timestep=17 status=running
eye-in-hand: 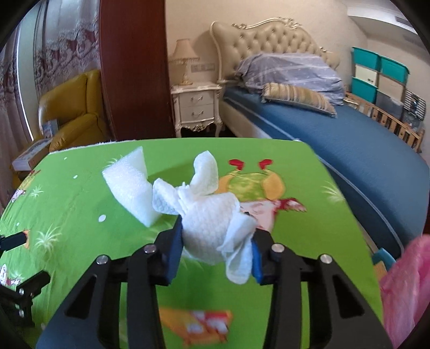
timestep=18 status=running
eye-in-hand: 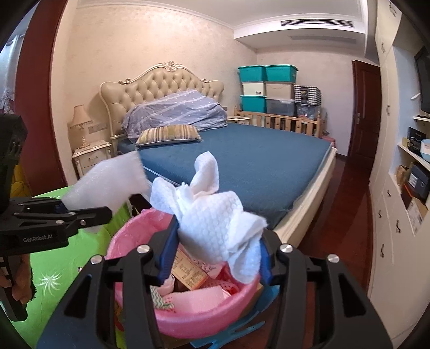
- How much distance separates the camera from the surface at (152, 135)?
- 129.9 centimetres
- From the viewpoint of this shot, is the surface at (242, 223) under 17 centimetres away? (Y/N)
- Y
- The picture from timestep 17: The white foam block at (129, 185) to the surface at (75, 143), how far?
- 109.2 centimetres
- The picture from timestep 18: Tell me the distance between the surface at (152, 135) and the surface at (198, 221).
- 135.3 centimetres
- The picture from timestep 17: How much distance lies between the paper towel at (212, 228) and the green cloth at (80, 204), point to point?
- 23.6 centimetres
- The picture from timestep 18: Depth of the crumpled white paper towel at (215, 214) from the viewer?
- 10.3 centimetres
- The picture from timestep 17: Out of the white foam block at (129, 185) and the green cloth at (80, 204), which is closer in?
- the white foam block
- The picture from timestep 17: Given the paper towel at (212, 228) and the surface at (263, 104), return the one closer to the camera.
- the paper towel at (212, 228)
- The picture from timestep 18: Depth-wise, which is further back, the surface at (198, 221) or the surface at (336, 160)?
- the surface at (336, 160)
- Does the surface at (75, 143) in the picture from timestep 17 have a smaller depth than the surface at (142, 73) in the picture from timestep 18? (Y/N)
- Y
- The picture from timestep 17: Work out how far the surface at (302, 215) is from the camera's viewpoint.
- 18.1 centimetres
